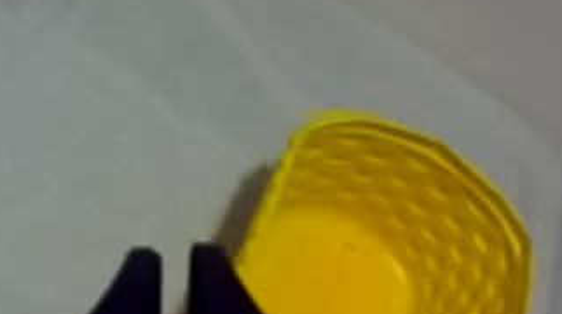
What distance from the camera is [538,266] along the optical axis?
0.535m

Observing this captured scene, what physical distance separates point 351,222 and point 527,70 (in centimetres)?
23.7

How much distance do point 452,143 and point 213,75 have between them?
0.208 m

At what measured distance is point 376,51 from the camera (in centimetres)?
56.6

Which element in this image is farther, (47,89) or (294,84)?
(294,84)

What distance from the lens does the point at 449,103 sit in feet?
1.885

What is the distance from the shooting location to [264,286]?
1.421 feet

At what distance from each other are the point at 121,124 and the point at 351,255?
181 millimetres

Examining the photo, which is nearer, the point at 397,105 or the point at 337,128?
the point at 337,128

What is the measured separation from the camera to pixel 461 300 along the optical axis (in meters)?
0.439

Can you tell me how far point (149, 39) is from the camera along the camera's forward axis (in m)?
0.484

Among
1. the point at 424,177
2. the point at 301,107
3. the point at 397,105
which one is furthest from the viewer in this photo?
the point at 397,105

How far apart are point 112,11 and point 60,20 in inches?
1.60

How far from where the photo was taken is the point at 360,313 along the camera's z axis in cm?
45.2

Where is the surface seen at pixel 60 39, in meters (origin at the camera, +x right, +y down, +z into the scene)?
(-0.155, -0.082, 0.455)

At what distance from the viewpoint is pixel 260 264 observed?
1.437 ft

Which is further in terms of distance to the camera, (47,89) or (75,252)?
(47,89)

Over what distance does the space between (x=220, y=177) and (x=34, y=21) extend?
6.81 inches

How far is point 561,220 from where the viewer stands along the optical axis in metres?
0.567

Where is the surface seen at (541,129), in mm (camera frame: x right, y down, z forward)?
(247, -23, 608)

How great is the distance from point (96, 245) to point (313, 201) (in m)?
0.148

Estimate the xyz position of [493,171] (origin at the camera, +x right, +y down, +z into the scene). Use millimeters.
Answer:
(180, 14, 558)

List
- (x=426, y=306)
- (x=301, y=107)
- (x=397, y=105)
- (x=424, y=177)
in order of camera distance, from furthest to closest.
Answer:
1. (x=397, y=105)
2. (x=301, y=107)
3. (x=426, y=306)
4. (x=424, y=177)
